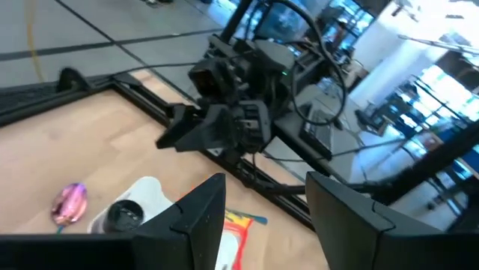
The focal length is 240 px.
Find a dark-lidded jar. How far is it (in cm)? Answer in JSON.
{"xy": [123, 214], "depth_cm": 29.6}
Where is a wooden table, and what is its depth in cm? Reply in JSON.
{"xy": [52, 150], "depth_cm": 42.5}
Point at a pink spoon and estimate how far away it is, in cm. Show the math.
Location: (70, 202)
Edge pixels: (59, 194), (81, 216)
Size in pixels = sqrt((81 - 59)^2 + (216 - 194)^2) = 31 px
True size ≈ 4.7 cm
Depth = focal length * true size / size in pixels = 240 * 4.7 / 31 = 36.4 cm
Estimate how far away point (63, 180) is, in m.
0.40
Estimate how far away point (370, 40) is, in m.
4.84
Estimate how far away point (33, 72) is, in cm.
167.0
